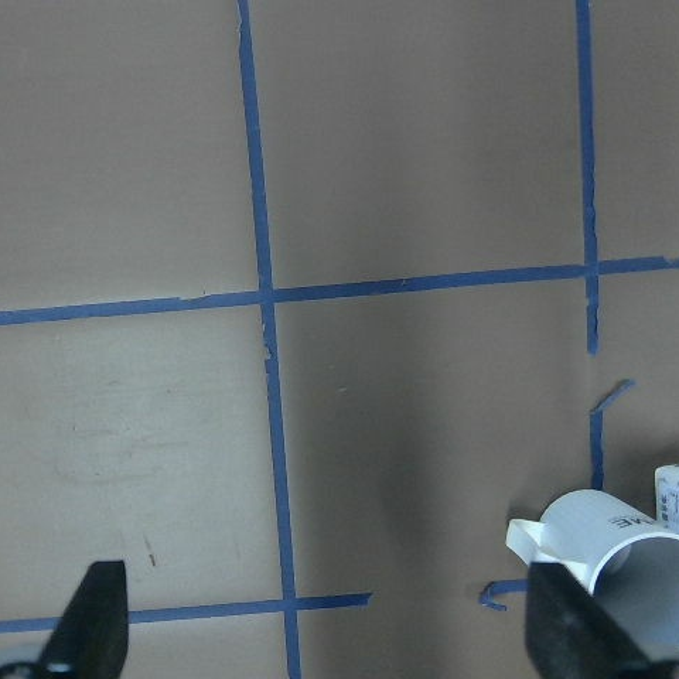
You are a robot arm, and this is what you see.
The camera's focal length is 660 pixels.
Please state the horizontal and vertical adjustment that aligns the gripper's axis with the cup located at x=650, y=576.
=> Right: 25.3cm / down: 14.2cm
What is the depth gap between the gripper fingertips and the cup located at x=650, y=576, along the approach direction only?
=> 29.1cm
